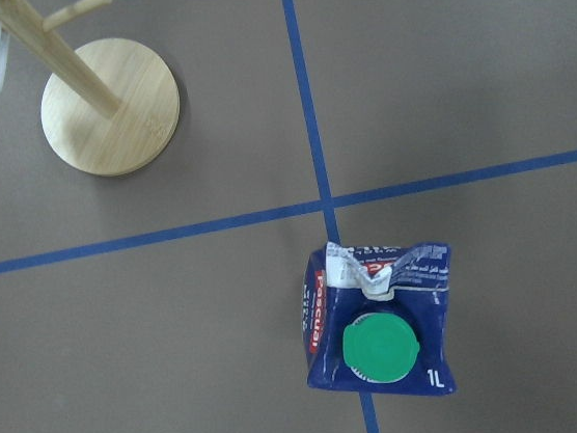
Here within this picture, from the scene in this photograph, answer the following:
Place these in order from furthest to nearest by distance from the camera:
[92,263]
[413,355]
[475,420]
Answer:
[92,263], [475,420], [413,355]

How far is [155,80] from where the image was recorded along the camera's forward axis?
439mm

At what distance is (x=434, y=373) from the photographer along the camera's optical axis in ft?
0.744

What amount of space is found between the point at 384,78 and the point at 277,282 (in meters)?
0.210

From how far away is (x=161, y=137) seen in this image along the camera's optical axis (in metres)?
0.432

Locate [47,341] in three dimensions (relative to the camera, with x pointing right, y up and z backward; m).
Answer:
(-0.212, -0.110, -0.421)

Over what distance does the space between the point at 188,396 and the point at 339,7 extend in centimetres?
37.6

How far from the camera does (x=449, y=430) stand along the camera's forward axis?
399mm

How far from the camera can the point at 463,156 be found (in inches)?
16.98

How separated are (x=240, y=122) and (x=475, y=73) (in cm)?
21.9

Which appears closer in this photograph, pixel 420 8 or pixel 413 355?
pixel 413 355

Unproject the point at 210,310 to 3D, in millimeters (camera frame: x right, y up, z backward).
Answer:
(-68, -82, -420)

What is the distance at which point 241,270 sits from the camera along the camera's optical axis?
42.4 cm

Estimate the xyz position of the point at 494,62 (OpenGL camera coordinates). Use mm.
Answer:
(187, 140, -442)

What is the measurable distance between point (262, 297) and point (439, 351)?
216 millimetres

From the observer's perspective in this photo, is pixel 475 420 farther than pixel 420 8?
No

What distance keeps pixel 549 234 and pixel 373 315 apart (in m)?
0.271

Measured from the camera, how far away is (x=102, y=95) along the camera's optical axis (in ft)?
1.321

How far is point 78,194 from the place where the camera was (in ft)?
1.438

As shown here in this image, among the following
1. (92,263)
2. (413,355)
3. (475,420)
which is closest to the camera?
(413,355)

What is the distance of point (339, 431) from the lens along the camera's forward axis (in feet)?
1.318

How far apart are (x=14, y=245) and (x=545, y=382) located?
1.565 feet

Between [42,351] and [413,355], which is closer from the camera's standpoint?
[413,355]
